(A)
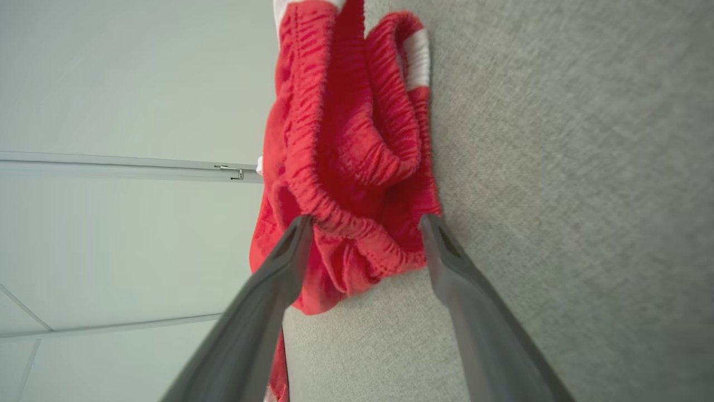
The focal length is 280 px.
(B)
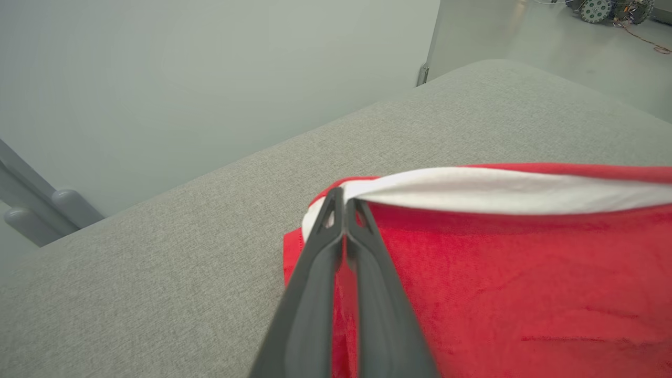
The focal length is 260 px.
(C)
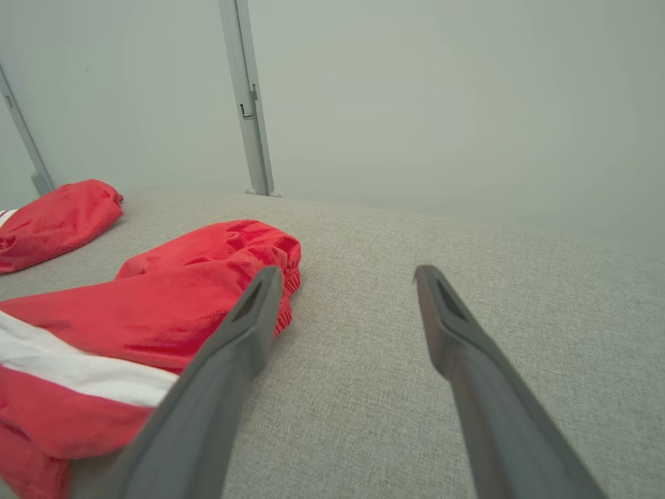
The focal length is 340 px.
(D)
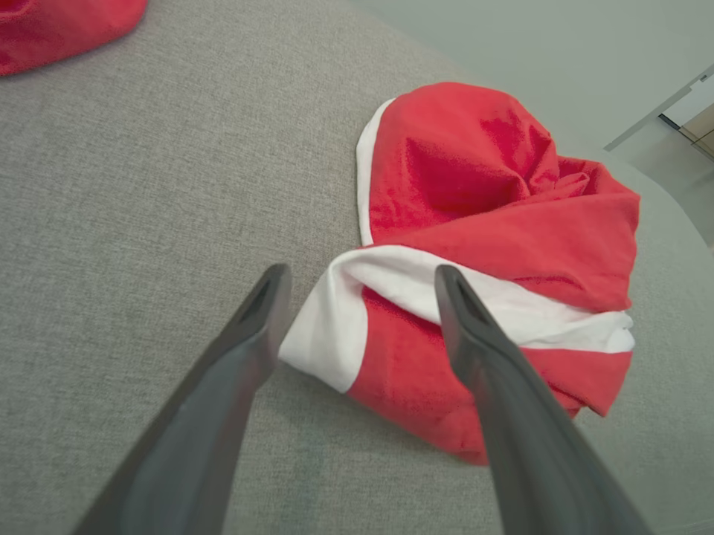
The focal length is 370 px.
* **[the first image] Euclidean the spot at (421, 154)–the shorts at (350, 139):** 3.0 centimeters
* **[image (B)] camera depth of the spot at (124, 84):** 37.3 centimeters
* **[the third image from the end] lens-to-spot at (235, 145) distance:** 55.2 centimeters
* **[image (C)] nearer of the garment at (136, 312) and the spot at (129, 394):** the spot at (129, 394)
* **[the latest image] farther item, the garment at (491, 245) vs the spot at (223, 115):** the spot at (223, 115)
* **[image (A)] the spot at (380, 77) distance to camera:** 11.3 centimeters
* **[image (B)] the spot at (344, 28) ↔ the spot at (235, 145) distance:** 33.6 centimeters
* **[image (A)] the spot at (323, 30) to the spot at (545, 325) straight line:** 11.8 centimeters
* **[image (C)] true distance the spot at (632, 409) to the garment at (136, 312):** 28.8 centimeters
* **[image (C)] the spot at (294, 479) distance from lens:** 17.3 centimeters
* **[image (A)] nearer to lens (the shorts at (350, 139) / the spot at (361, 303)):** the shorts at (350, 139)
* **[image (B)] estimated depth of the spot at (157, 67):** 38.5 centimeters
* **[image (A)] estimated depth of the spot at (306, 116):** 9.9 centimeters
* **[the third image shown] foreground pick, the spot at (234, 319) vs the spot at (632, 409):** the spot at (234, 319)
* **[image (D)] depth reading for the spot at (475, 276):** 15.3 centimeters
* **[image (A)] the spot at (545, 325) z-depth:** 7.9 centimeters
